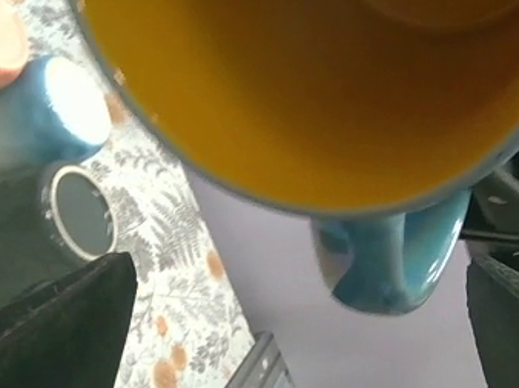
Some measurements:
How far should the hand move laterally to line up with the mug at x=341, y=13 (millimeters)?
Right 10 mm

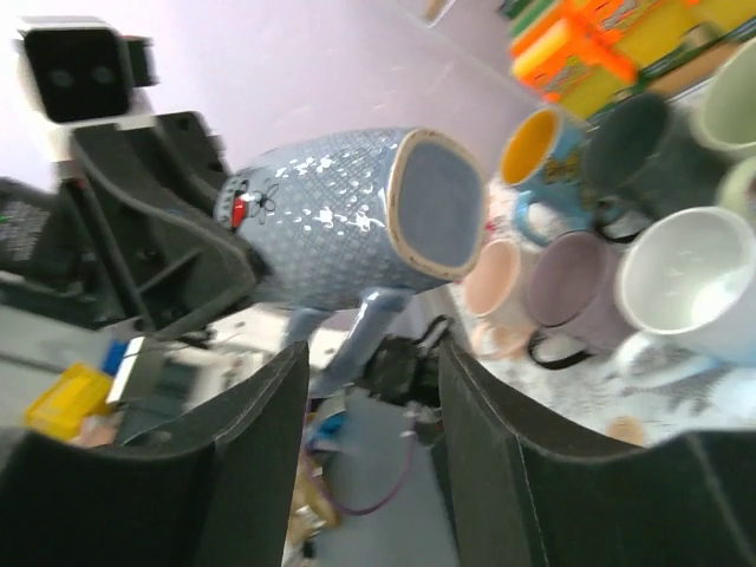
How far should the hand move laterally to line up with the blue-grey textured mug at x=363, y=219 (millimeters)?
Left 3 mm

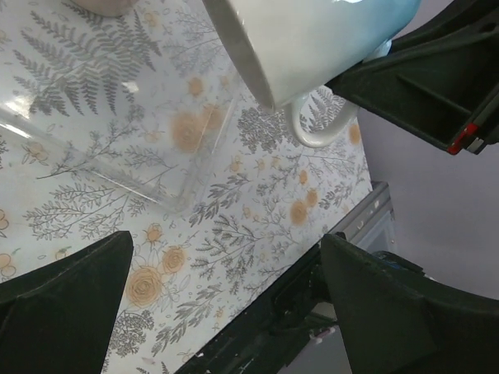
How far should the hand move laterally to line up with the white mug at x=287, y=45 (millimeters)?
Right 27 mm

